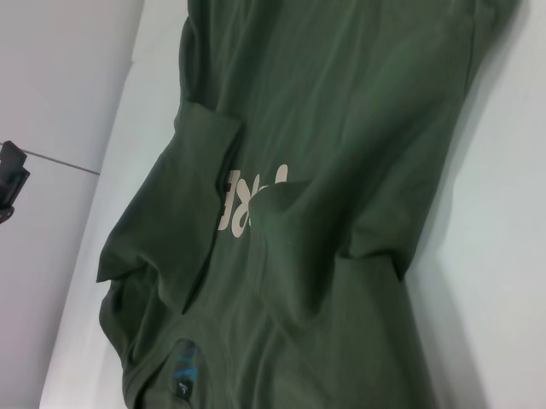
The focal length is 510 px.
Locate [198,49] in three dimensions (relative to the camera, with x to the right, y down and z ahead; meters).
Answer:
(-0.088, -0.174, 0.571)

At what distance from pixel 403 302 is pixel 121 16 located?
2.932 feet

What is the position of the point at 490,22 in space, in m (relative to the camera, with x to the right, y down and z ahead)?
(0.103, -0.090, 0.252)

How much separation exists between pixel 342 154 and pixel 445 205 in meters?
0.063

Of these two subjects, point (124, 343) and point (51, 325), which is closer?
point (124, 343)

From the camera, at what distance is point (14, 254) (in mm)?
847

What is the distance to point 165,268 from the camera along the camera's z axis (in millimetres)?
449

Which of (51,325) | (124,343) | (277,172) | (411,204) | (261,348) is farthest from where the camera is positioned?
(51,325)

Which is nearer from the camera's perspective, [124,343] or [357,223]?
[357,223]

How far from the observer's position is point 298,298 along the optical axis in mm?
296

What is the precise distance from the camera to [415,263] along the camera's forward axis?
10.37 inches

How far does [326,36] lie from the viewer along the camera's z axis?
14.88 inches

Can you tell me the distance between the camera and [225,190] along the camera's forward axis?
45.3cm

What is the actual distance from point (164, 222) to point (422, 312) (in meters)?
0.287

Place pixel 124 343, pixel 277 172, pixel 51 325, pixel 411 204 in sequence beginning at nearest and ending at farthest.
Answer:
pixel 411 204 → pixel 277 172 → pixel 124 343 → pixel 51 325

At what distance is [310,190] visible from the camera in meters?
0.289

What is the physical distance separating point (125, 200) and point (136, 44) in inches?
13.60

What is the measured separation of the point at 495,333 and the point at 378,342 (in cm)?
5.2

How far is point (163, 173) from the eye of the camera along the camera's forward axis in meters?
0.502

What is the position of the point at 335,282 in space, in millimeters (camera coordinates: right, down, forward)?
(31, 40, 277)

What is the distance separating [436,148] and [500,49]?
55mm

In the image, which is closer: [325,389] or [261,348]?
[325,389]

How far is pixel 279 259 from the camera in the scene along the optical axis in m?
0.312
